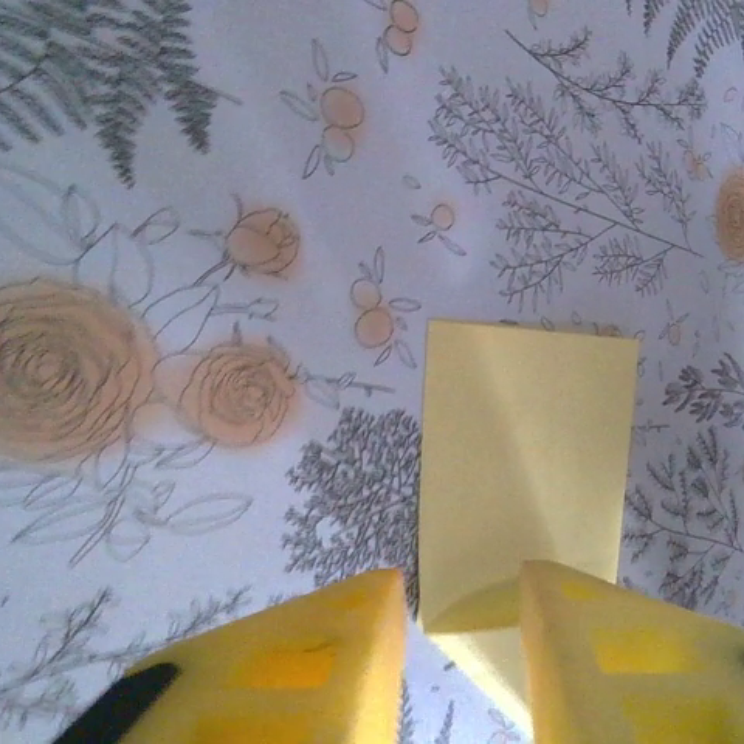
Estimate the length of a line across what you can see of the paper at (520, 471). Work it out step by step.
True size ≈ 13.6 cm
Opposite edges: (499, 708), (534, 331)
Size in pixels = √((534 - 499)² + (708 - 331)²) = 379 px
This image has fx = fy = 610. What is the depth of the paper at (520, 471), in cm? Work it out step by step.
Depth = focal length · true size / size in pixels = 610 · 13.6 / 379 = 21.9 cm
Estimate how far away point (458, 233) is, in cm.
19.3
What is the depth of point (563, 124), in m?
0.22
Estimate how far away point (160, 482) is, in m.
0.14
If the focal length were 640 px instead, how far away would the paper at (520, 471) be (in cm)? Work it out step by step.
Depth = focal length · true size / size in pixels = 640 · 13.6 / 379 = 23.0 cm
